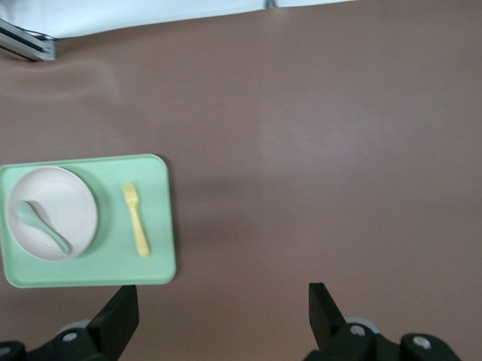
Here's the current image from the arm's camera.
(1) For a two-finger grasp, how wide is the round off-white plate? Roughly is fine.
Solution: The true width of the round off-white plate is 19 cm.
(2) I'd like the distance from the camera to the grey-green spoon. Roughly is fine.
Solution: Looking through the camera, the grey-green spoon is about 60 cm away.
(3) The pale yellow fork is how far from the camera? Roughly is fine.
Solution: Relative to the camera, the pale yellow fork sits at a depth of 60 cm.
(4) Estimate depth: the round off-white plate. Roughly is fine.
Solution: The scene depth at the round off-white plate is 60 cm.
